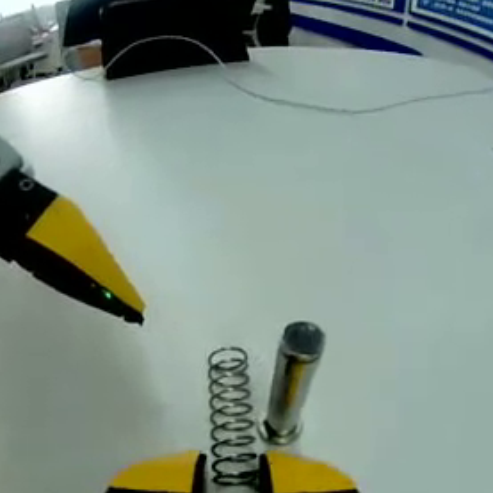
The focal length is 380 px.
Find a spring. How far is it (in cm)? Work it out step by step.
Position in the image: (228, 404)
Opposite edges: (209, 417), (255, 417)
Apparent size = 255 - 209 = 46 px
Actual size ≈ 1.7 cm
Distance from the camera = focal length × actual size / apparent size = 380 × 1.7 / 46 = 14.0 cm
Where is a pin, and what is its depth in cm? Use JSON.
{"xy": [290, 378], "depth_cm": 9.7}
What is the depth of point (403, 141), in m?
0.319
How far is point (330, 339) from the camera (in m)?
0.161
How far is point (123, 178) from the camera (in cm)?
26.1
